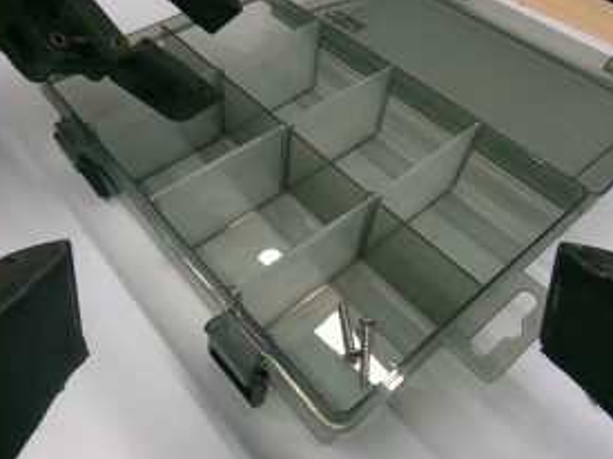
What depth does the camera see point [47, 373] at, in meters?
0.075 meters
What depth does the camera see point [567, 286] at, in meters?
0.089 meters
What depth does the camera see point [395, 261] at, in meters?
0.188 meters
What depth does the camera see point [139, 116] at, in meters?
0.202 meters
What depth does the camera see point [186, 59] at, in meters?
0.229 meters
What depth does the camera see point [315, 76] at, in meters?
0.270 meters
